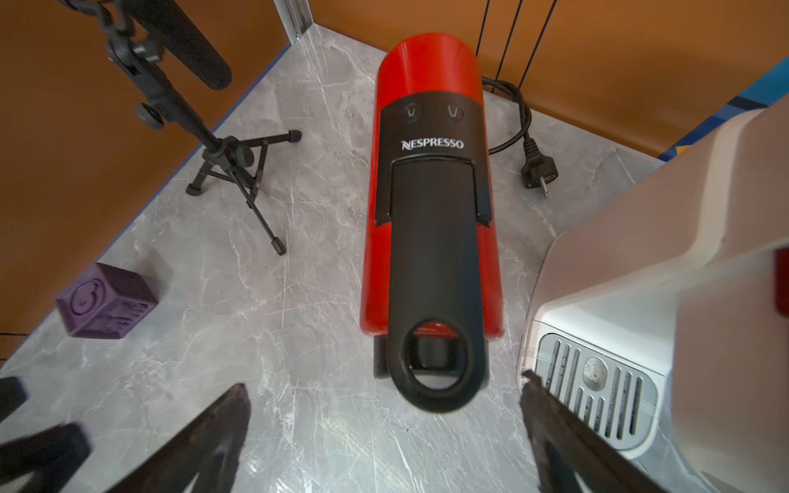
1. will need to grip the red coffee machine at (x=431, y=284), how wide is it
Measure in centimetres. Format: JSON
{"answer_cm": 6.9}
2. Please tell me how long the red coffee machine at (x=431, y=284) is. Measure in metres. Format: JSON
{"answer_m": 0.210}
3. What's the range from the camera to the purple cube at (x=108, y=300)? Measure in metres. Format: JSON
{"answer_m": 0.300}
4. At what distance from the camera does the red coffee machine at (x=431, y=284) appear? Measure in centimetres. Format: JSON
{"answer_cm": 12.3}
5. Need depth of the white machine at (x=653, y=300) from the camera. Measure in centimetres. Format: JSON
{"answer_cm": 17.6}
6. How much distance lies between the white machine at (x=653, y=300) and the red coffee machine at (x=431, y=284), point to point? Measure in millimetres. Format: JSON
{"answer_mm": 160}
